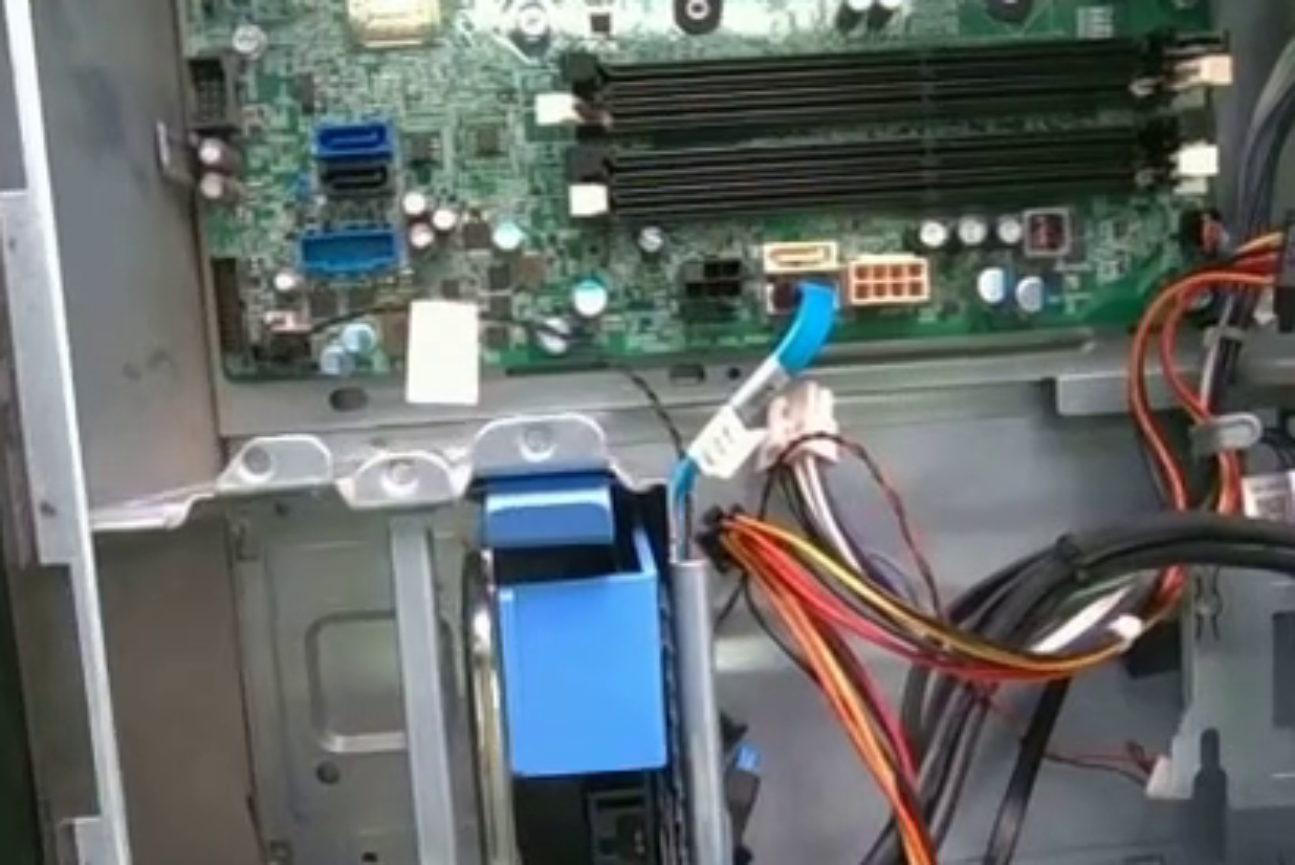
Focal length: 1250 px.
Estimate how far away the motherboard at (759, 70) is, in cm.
29.2
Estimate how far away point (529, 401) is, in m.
0.311
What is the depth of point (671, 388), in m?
0.313
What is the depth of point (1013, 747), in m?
0.336
